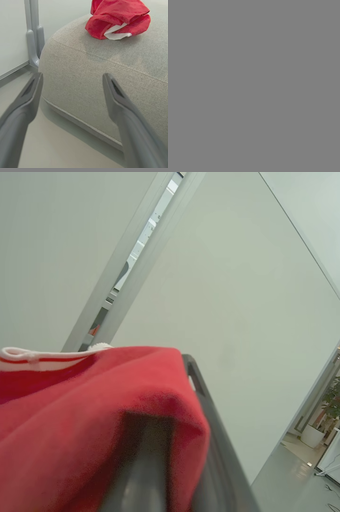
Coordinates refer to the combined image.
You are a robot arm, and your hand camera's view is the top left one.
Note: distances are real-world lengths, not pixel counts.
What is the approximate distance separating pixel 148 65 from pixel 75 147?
35.7cm

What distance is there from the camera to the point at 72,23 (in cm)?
48.0

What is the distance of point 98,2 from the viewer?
416 millimetres

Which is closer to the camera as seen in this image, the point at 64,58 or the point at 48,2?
the point at 64,58

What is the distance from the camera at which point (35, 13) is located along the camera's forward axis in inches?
24.83

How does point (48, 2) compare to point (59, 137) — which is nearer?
point (59, 137)

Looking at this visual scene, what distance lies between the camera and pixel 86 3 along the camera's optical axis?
96.6cm

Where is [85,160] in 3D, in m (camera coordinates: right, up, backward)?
(0.005, -0.243, -0.498)

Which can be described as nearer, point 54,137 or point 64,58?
point 64,58

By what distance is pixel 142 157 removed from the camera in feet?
0.20

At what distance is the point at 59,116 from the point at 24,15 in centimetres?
44.8

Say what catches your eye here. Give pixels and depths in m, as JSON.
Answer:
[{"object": "seat cushion", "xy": [163, 86], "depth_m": 0.325}]

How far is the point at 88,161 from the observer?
1.626ft

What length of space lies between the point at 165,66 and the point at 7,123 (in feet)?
1.15

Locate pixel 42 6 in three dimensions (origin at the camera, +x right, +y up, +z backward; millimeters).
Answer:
(-193, 365, -644)

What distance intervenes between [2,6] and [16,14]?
2.82 inches

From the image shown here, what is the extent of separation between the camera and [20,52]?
65.6 centimetres

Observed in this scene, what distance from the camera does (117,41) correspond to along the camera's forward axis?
1.260ft
